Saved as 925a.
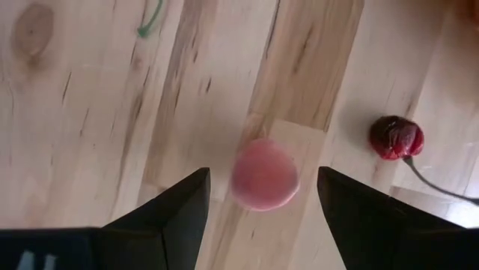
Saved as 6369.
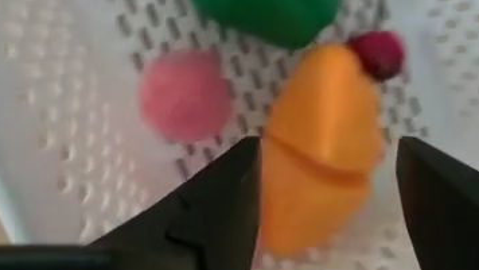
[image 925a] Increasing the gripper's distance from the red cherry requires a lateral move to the left.
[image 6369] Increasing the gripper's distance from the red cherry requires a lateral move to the left.
